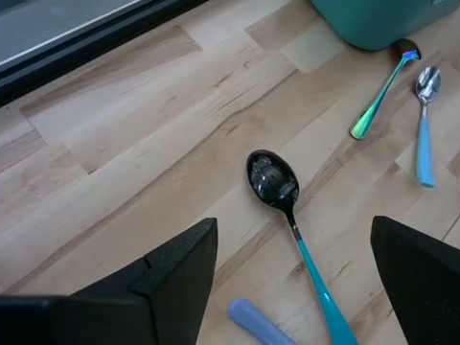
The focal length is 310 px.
Report the horizontal and vertical correction that brings the gripper in line with the teal-handled spoon at 410,52. (in cm) -> Right 16.1 centimetres, up 6.8 centimetres
Looking at the image, does the blue handle at 425,173 sit to the right of the end effector? -> Yes
In 3D, how far are the fingertips from the teal handle at 339,325? (in cm) -> 18.2 centimetres
How much further along its pointing direction must the tool tip go to reach the level of the teal-handled spoon at 410,52? (in cm) -> 30.4 centimetres
